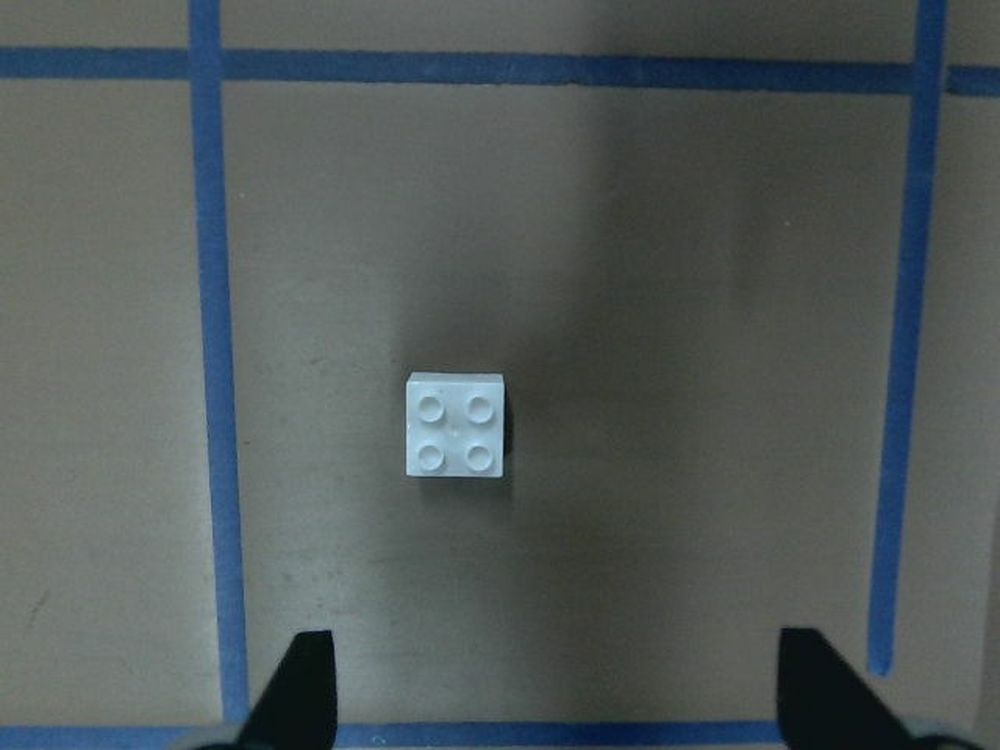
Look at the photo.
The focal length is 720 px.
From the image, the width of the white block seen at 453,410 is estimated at 1.2 in.
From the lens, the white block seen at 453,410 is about 9.2 in away.
